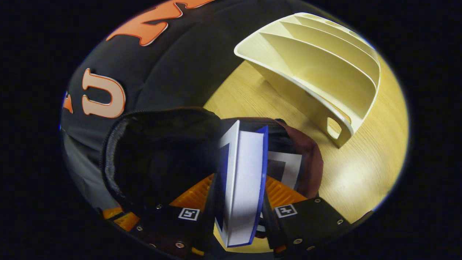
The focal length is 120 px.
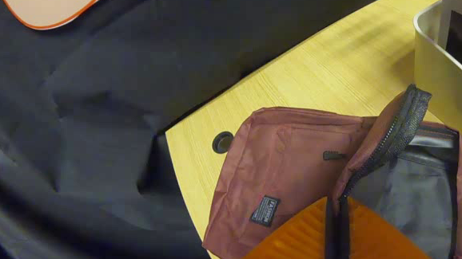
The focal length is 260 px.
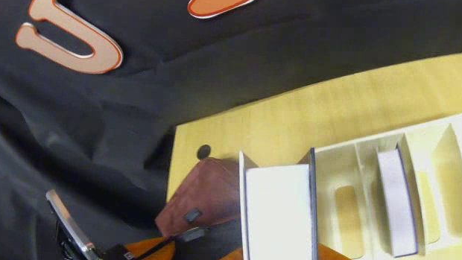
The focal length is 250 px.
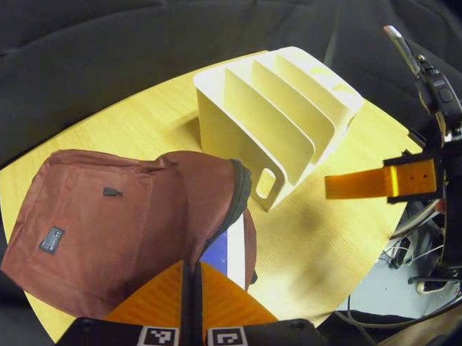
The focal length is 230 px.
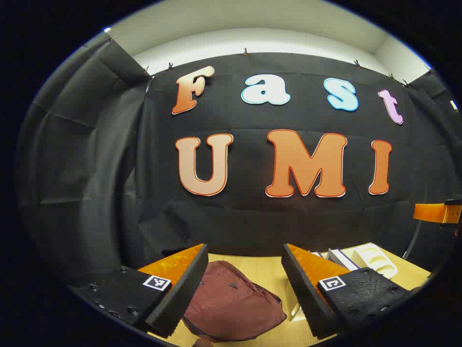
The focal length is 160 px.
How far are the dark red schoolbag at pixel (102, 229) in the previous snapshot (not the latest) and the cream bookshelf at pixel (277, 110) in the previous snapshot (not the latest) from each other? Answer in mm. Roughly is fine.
The distance from the dark red schoolbag at pixel (102, 229) in the previous snapshot (not the latest) to the cream bookshelf at pixel (277, 110) in the previous snapshot (not the latest) is 367 mm.
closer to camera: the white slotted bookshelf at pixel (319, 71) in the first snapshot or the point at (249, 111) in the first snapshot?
Of the white slotted bookshelf at pixel (319, 71) in the first snapshot and the point at (249, 111) in the first snapshot, nearest the camera position is the white slotted bookshelf at pixel (319, 71) in the first snapshot.
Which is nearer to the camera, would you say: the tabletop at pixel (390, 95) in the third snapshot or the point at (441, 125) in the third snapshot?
Between the tabletop at pixel (390, 95) in the third snapshot and the point at (441, 125) in the third snapshot, the one more in the foreground is the point at (441, 125) in the third snapshot.
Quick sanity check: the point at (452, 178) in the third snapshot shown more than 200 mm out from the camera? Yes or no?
yes
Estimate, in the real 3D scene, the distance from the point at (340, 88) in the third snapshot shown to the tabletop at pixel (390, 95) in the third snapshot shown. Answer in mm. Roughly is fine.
The actual distance between the point at (340, 88) in the third snapshot shown and the tabletop at pixel (390, 95) in the third snapshot shown is close to 141 mm.
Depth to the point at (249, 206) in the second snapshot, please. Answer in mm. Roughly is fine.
The distance from the camera to the point at (249, 206) in the second snapshot comes out to 363 mm.
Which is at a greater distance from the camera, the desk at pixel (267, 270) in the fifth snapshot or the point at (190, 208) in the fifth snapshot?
Of the desk at pixel (267, 270) in the fifth snapshot and the point at (190, 208) in the fifth snapshot, the more distant from the viewpoint is the point at (190, 208) in the fifth snapshot.
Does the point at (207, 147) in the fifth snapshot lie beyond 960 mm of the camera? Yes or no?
no
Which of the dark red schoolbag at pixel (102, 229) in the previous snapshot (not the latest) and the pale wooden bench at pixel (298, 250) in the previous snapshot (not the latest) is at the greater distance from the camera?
Between the dark red schoolbag at pixel (102, 229) in the previous snapshot (not the latest) and the pale wooden bench at pixel (298, 250) in the previous snapshot (not the latest), the one lying at greater depth is the pale wooden bench.
